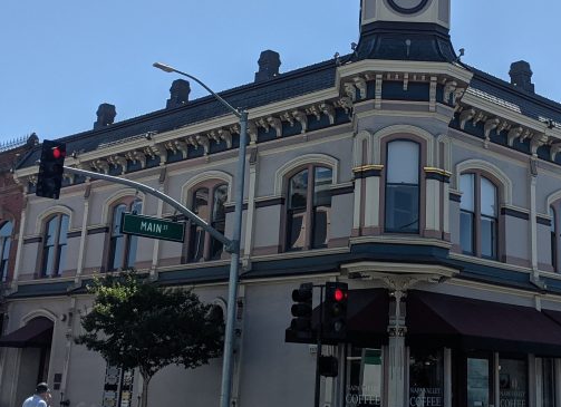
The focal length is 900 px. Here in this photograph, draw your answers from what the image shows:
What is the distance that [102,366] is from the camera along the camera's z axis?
96.5ft

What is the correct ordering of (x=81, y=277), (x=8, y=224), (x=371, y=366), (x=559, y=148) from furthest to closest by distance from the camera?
(x=8, y=224) > (x=81, y=277) > (x=559, y=148) > (x=371, y=366)

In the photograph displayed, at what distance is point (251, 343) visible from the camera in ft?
80.7

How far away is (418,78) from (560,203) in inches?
282

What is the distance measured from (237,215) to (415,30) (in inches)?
264

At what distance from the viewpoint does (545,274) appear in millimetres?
24992

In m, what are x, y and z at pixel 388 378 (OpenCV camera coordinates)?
(2.50, 4.00, 21.07)

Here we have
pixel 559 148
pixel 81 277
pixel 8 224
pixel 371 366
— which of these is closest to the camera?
pixel 371 366

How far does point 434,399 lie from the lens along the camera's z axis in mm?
21884

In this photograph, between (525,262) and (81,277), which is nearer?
(525,262)

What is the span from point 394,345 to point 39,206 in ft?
58.8

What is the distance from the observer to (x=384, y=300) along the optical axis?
21331mm

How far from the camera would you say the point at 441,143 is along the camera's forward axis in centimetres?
2194

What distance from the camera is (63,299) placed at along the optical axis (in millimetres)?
31703

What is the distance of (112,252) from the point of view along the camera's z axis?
101 feet

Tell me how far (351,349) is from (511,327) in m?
3.98

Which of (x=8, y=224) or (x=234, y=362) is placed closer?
(x=234, y=362)

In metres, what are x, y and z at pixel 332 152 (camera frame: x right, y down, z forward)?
(1.37, -1.35, 23.56)

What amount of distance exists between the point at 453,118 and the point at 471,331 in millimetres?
5584

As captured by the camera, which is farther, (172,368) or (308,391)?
(172,368)

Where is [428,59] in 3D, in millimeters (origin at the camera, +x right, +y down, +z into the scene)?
(3679, -3562, 22058)

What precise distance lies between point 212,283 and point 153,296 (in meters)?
2.50

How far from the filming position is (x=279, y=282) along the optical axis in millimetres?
24174
